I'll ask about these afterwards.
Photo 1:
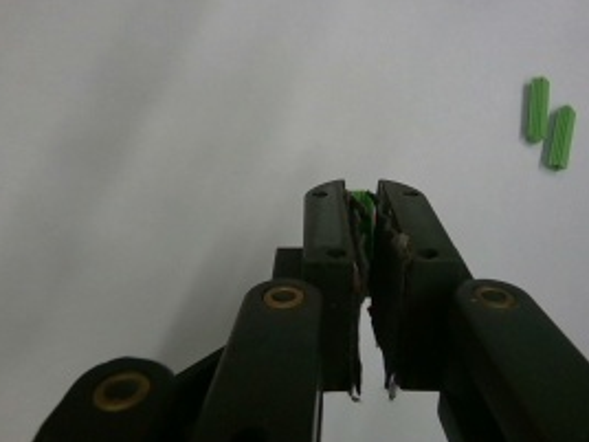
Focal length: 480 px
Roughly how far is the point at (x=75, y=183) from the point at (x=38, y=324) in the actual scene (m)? About 0.048 metres.
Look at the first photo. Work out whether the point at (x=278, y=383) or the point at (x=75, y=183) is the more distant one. The point at (x=75, y=183), by depth.
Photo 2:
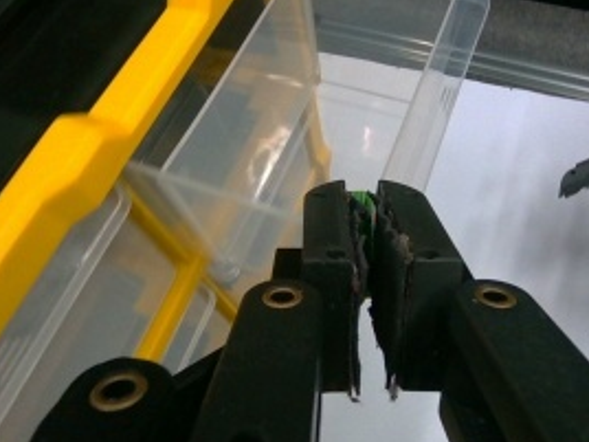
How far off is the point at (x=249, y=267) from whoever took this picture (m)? That's 0.204 metres.
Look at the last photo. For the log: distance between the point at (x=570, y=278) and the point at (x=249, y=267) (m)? Looks like 0.330 metres.
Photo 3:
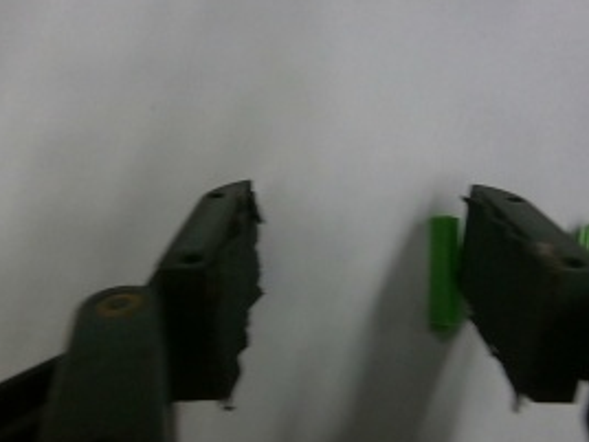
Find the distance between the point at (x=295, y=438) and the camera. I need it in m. Its depth is about 0.107 metres.
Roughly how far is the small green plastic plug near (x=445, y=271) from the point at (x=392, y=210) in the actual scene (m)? Estimated: 0.019 metres.
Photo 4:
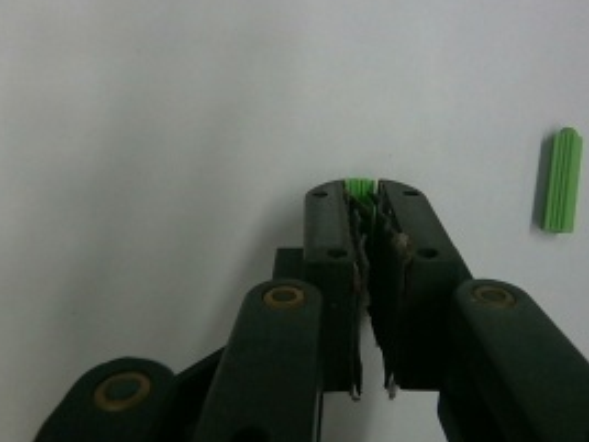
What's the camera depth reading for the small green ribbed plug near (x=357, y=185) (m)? 0.119 metres.
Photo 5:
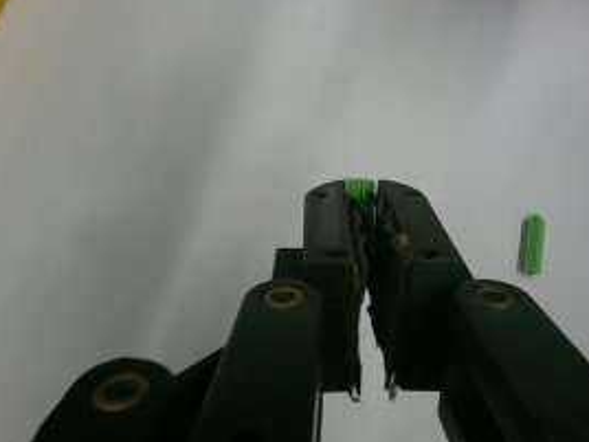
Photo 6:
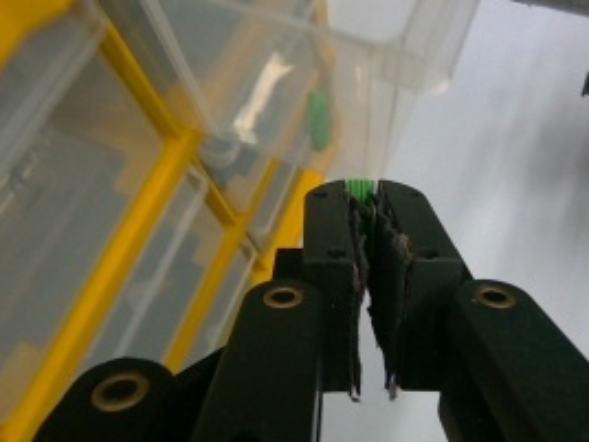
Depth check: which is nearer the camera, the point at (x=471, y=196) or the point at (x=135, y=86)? The point at (x=135, y=86) is nearer the lens.
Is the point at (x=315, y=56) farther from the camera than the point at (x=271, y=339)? Yes.
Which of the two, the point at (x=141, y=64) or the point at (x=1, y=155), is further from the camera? Probably the point at (x=141, y=64).
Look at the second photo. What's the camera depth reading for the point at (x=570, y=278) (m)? I'd say 0.406 metres.
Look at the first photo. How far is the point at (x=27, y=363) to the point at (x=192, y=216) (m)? roughly 0.069 metres
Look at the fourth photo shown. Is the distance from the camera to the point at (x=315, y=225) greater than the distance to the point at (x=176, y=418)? Yes.
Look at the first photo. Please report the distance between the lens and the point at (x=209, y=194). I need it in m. 0.169 metres, roughly.
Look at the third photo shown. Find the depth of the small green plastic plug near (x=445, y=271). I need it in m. About 0.110 metres.
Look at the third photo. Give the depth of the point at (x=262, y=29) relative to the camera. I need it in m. The camera is 0.121 metres from the point at (x=262, y=29).
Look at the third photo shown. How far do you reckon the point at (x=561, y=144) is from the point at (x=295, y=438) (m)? Just about 0.096 metres.
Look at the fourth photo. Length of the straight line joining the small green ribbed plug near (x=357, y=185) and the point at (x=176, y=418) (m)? Roughly 0.073 metres in a straight line.
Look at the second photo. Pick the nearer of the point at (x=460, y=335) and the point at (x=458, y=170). Closer: the point at (x=460, y=335)
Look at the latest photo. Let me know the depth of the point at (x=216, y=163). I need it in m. I'd say 0.217 metres.
